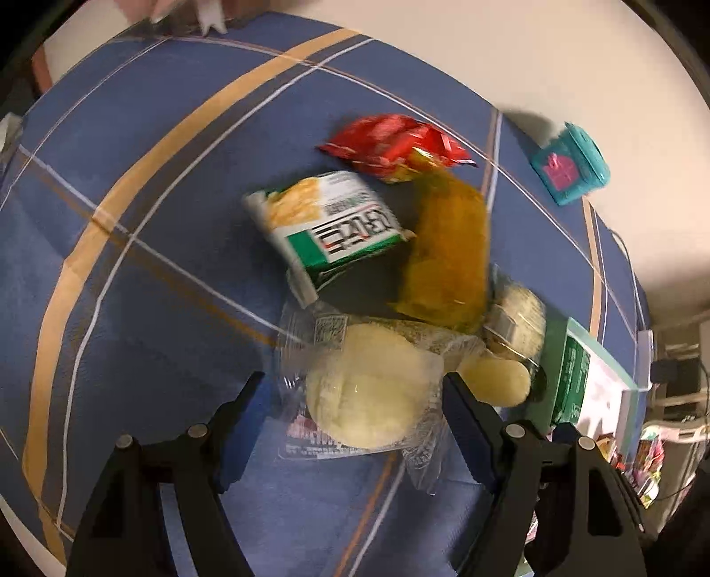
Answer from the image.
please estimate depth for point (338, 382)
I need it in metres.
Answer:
0.098 metres
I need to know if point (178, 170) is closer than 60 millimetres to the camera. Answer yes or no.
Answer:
No
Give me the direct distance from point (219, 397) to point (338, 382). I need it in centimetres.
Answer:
5.5 centimetres
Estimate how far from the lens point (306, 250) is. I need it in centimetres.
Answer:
11.0 centimetres
